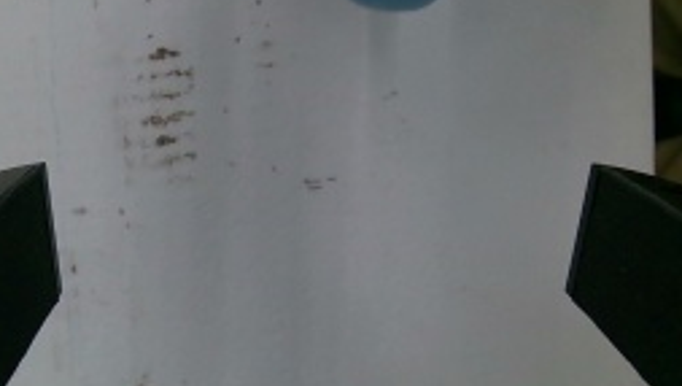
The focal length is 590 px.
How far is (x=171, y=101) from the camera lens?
297 millimetres

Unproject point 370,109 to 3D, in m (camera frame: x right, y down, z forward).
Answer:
(0.014, -0.042, 0.297)

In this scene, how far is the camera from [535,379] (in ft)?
0.998

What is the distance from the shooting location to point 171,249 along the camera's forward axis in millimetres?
301

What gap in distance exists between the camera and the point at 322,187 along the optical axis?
299 mm

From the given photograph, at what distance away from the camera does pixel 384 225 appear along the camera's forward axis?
0.986ft

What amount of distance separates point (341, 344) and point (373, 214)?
2.69 inches

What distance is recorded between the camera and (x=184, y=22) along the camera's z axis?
0.968 ft

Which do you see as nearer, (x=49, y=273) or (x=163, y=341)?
(x=49, y=273)

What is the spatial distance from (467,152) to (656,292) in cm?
21.1

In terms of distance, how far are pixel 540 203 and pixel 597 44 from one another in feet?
0.264

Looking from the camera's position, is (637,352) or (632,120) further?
(632,120)

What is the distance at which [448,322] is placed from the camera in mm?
303

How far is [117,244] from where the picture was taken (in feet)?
0.988

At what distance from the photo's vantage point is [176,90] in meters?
0.297

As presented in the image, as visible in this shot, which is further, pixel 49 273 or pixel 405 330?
pixel 405 330

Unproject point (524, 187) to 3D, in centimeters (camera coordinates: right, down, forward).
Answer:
(8.8, -0.3, 29.9)

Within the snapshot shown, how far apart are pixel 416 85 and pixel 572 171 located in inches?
3.36

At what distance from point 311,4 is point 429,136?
0.293 ft

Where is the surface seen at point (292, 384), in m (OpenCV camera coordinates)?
(-0.026, 0.099, 0.305)

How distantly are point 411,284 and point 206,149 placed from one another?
0.125 metres
